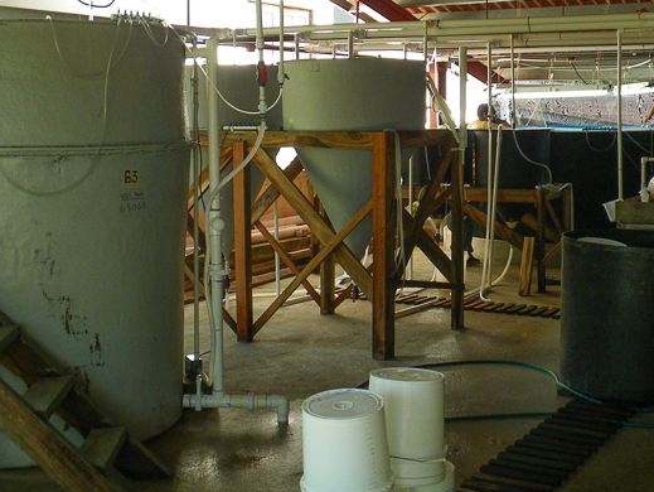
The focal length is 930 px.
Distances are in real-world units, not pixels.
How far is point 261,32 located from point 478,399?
239 cm

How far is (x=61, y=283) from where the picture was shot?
4.21 metres

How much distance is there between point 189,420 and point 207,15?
8788 mm

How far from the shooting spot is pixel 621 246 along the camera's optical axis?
192 inches

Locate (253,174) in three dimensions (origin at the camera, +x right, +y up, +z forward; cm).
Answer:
(-59, 58, 767)

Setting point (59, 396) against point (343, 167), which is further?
point (343, 167)

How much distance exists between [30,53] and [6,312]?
1132 millimetres

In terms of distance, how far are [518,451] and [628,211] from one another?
2.25m

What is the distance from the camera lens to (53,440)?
3.59 meters

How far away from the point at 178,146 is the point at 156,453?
59.2 inches

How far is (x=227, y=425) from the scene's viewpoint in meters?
4.96

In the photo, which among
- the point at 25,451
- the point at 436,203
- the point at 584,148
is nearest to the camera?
the point at 25,451

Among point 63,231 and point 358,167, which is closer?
point 63,231

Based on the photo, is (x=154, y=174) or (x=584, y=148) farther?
(x=584, y=148)

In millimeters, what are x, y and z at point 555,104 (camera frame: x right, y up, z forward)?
(4577, 2845, 18417)

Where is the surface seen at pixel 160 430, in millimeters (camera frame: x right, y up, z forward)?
(-835, -931, 4740)

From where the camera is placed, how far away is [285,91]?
6.93m

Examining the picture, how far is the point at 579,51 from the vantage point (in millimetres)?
13268

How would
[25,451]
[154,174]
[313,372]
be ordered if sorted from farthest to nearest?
[313,372]
[154,174]
[25,451]

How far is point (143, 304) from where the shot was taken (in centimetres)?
448

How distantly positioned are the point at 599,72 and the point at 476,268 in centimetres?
655

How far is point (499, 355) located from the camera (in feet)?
20.8

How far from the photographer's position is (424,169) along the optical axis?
9.23m
